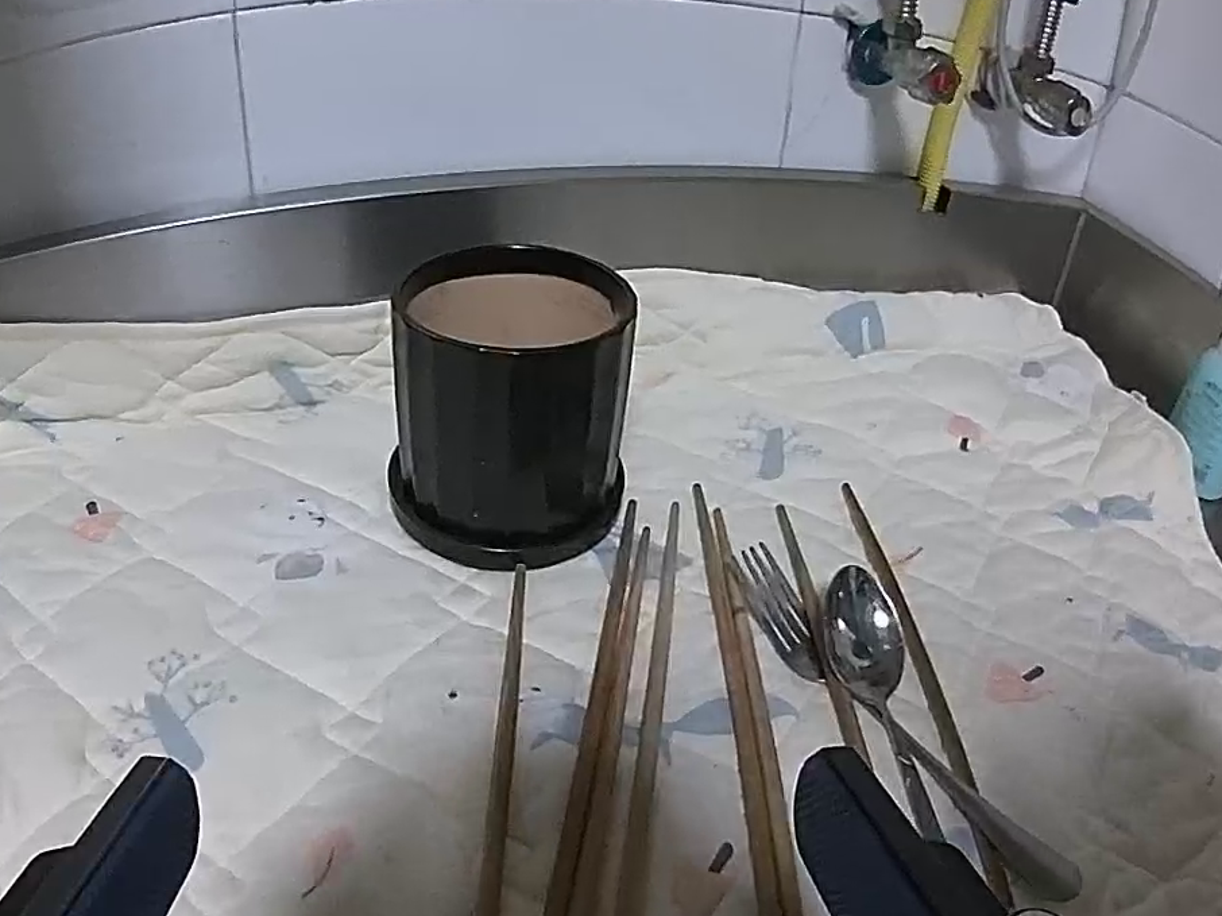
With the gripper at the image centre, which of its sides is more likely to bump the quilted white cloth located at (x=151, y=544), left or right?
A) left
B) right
A
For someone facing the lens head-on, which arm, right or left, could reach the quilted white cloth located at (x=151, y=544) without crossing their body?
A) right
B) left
A
